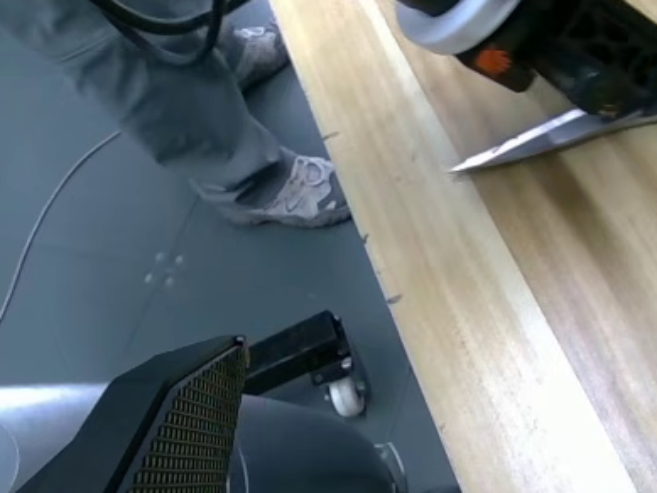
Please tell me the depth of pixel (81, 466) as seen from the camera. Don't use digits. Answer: three inches
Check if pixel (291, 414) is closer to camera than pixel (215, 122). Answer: yes
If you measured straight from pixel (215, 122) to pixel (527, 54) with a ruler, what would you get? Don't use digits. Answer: thirty-five inches
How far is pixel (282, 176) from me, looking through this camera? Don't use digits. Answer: fifty-one inches
